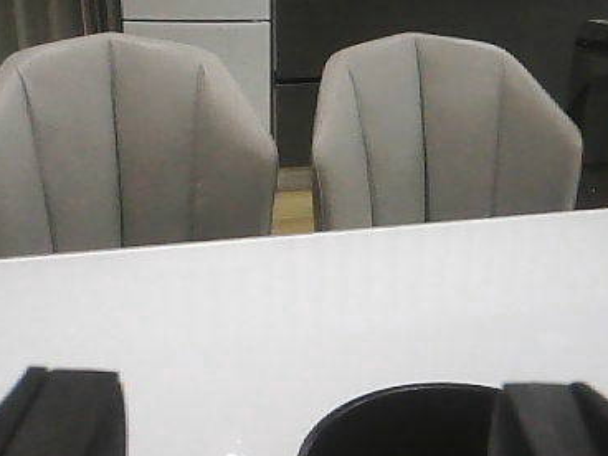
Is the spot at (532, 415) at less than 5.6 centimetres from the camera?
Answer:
no
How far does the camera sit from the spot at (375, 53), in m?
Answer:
1.404 metres, roughly.
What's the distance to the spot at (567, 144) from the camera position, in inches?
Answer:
53.5 inches, roughly.
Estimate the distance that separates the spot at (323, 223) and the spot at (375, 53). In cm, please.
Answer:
About 32.4 centimetres apart.
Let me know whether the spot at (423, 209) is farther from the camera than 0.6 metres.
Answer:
yes
